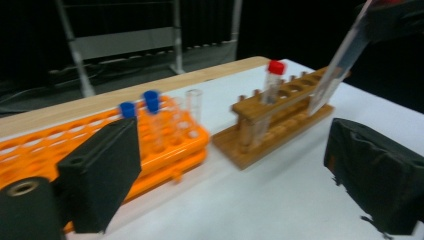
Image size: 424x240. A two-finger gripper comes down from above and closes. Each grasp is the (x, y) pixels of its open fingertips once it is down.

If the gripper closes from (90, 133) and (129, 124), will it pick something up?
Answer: No

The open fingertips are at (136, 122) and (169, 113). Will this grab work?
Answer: Yes

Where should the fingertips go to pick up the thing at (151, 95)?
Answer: [[134, 121], [173, 117]]

